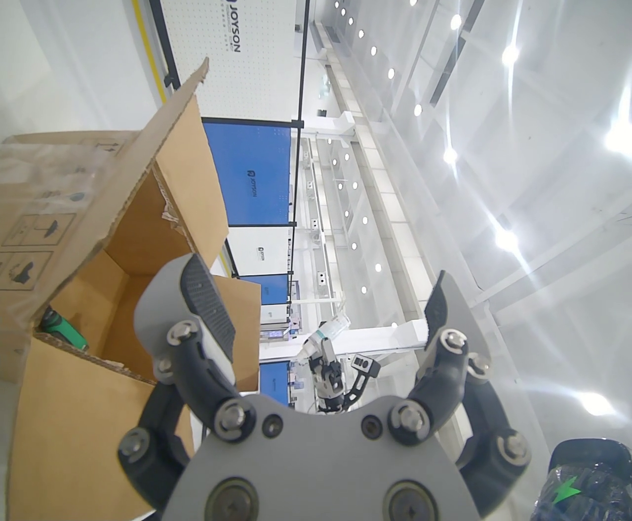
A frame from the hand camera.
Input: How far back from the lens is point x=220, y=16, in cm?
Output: 153.8 cm
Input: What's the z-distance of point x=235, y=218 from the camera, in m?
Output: 3.203 m
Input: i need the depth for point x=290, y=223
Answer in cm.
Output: 338.4 cm
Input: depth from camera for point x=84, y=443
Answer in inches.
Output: 6.1 in
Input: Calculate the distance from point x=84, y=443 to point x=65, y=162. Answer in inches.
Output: 9.8 in
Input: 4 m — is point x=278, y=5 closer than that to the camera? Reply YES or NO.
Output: YES
